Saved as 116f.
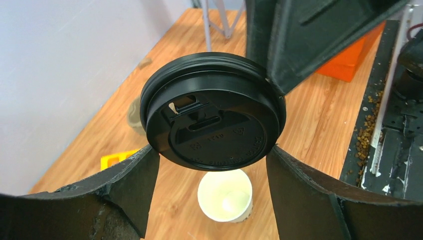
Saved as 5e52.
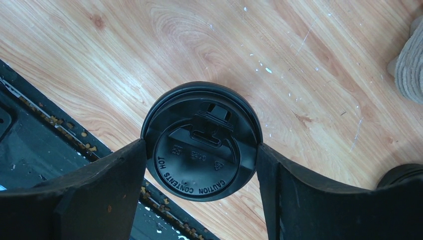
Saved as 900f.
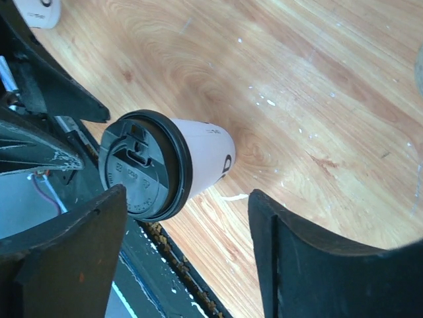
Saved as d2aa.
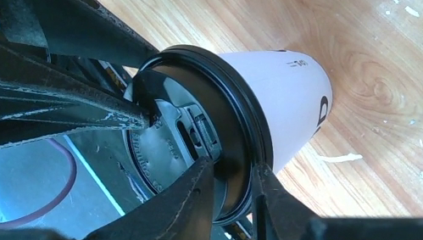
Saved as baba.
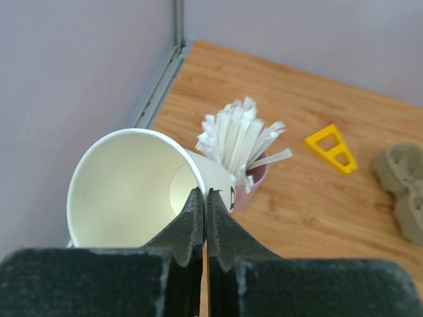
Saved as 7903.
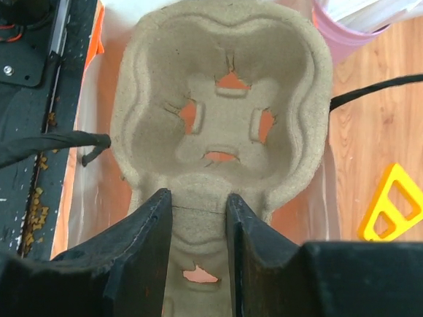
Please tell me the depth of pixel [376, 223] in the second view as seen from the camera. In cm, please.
Depth: 4.4 cm.
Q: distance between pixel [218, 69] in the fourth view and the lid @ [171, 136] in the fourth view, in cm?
That's roughly 4.1 cm.
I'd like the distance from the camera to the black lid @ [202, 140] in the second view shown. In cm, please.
Maybe 14.2 cm.
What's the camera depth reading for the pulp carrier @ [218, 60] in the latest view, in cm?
17.2 cm from the camera.
